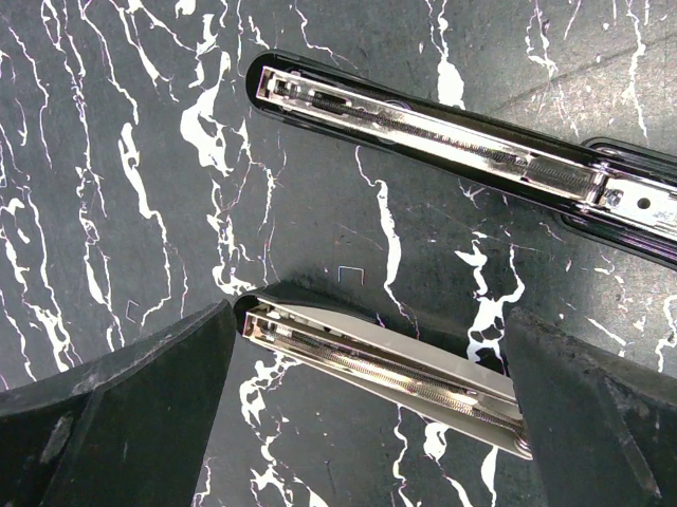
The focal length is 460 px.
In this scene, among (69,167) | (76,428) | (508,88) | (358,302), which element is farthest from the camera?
(69,167)

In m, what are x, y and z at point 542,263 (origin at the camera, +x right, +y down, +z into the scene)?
(0.085, 0.004, 0.184)

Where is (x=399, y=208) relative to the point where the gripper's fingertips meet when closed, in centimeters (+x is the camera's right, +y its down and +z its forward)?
(1.8, -3.9, 5.6)

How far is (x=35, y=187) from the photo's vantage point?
29.9 cm

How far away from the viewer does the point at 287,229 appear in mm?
231

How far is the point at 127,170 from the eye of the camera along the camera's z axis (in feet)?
0.870

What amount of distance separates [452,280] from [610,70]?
0.335 ft

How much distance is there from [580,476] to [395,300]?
5.06 inches

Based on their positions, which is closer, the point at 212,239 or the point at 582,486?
the point at 582,486

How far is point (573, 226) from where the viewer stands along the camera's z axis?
0.176 m

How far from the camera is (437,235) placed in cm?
20.0

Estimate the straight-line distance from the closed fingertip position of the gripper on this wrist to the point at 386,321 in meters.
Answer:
0.073

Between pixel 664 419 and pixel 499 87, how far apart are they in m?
0.147

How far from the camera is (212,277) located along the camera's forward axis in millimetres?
256

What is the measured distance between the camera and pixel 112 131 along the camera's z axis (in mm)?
264

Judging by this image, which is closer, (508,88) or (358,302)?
(508,88)

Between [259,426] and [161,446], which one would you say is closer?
[161,446]

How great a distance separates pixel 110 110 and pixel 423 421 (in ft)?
0.774

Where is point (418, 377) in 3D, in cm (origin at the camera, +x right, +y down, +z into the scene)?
(3.4, 5.3, 19.2)

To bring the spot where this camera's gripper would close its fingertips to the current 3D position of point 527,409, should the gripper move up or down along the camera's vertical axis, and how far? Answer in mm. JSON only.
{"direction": "down", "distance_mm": 24}

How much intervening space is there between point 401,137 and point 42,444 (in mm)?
147

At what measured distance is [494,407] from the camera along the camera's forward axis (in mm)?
180

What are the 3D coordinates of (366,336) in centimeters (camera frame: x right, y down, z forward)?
(1.3, 3.6, 20.0)

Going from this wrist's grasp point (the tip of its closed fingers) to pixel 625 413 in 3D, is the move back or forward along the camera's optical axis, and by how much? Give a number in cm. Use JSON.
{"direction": "back", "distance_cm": 7.6}

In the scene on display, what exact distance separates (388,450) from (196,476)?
13.4 cm

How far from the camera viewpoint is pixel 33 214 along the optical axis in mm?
305

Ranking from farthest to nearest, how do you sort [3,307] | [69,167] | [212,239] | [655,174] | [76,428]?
1. [3,307]
2. [69,167]
3. [212,239]
4. [655,174]
5. [76,428]
